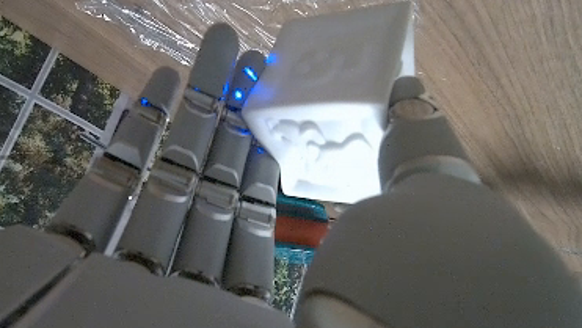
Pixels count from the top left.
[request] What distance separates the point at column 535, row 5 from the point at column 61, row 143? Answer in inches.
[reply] The estimated distance from the point at column 61, row 143 to the point at column 535, row 5 is 24.1 inches.
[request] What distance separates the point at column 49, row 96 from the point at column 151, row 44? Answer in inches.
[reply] The estimated distance from the point at column 151, row 44 to the point at column 49, row 96 is 10.2 inches.
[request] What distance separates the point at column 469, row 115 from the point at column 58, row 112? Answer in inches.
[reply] The estimated distance from the point at column 58, row 112 to the point at column 469, row 115 is 22.9 inches.
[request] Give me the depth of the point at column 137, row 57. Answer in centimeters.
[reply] The distance from the camera to the point at column 137, row 57 is 46.5 centimeters.
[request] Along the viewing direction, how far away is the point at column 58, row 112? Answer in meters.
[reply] The point at column 58, row 112 is at a depth of 0.542 meters.
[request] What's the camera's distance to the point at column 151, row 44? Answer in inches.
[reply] In this image, the depth of the point at column 151, row 44 is roughly 16.3 inches.
